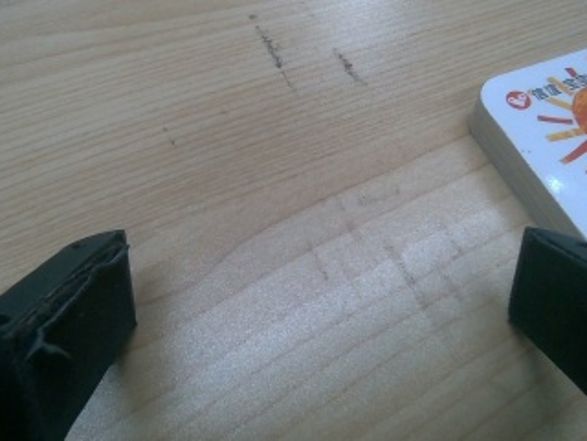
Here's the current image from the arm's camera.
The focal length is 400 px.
viewer distance to pixel (x=35, y=157): 11.7cm.
front-most of pixel (x=512, y=291), pixel (x=246, y=105): Pixel (x=512, y=291).
range to pixel (x=531, y=418): 8.8cm.
pixel (x=109, y=276) camera range: 7.5cm.
pixel (x=79, y=324) depth estimate: 6.7cm.
